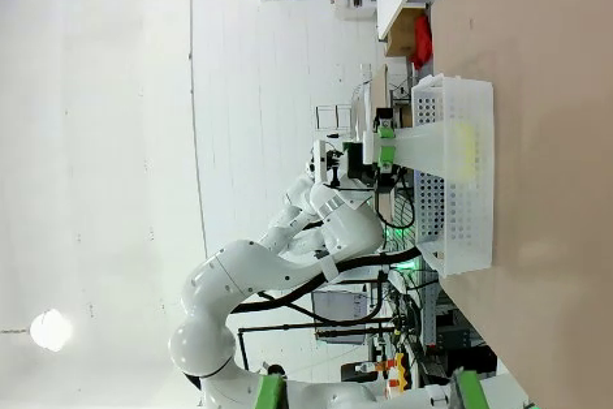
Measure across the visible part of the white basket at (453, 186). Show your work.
Actual size ≈ 28.2 cm
Edges: (446, 77), (446, 275)
Size in the image = 275 - 77 = 198 px
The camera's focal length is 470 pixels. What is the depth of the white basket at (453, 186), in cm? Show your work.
Depth = focal length × actual size / size in the image = 470 × 28.2 / 198 = 66.9 cm
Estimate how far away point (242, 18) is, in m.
3.727
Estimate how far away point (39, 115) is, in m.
3.570
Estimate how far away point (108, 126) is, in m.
3.769
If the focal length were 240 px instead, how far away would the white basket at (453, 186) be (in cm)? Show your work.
Depth = focal length × actual size / size in the image = 240 × 28.2 / 198 = 34.2 cm
